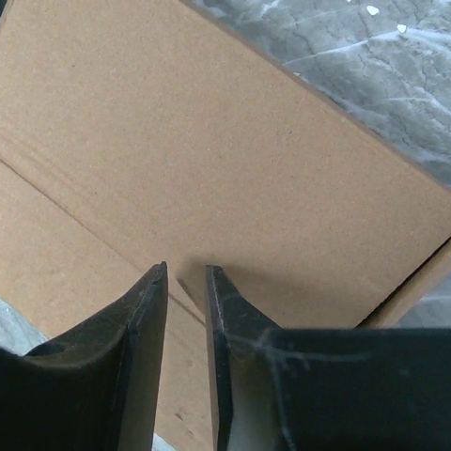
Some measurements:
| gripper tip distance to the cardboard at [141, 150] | 48 millimeters. |
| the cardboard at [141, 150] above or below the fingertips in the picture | Above. |
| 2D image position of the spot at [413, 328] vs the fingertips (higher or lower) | Lower. |
